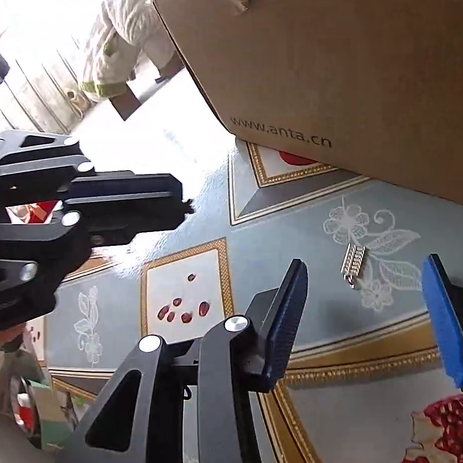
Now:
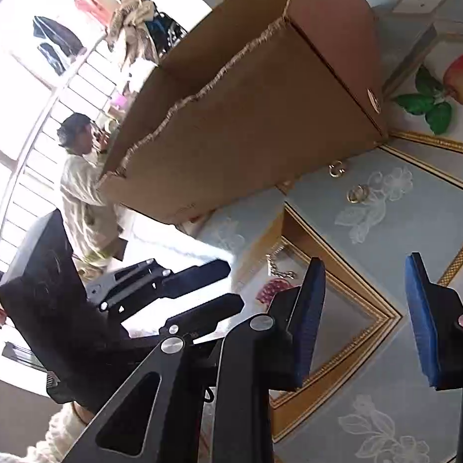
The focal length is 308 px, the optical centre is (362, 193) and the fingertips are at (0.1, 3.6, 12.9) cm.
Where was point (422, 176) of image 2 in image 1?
out of view
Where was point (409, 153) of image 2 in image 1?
out of view
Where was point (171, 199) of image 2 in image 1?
[285, 106]
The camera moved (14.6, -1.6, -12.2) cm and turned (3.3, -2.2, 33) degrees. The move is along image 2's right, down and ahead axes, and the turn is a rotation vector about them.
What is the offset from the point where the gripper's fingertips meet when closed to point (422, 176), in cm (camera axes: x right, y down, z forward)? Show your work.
In image 1: out of view, so can't triangulate
Estimated depth ≈ 18.6 cm
Right of the camera = (x - centre x) × depth / focal length = (422 - 362) × 18.6 / 308 = 3.6 cm
Down from the camera = (y - centre y) × depth / focal length = (176 - 193) × 18.6 / 308 = -1.0 cm
Offset = (right, down, depth) - fingertips = (3.6, -1.0, 18.6) - (0.1, 3.6, 12.9) = (3.5, -4.6, 5.7) cm
Between the fingers? no
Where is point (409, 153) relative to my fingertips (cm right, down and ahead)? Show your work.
In image 1: out of view, so can't triangulate
Estimated depth ≈ 19.9 cm
Right of the camera = (x - centre x) × depth / focal length = (409 - 362) × 19.9 / 308 = 3.0 cm
Down from the camera = (y - centre y) × depth / focal length = (153 - 193) × 19.9 / 308 = -2.6 cm
Offset = (right, down, depth) - fingertips = (3.0, -2.6, 19.9) - (0.1, 3.6, 12.9) = (2.9, -6.2, 7.0) cm
Between the fingers? no
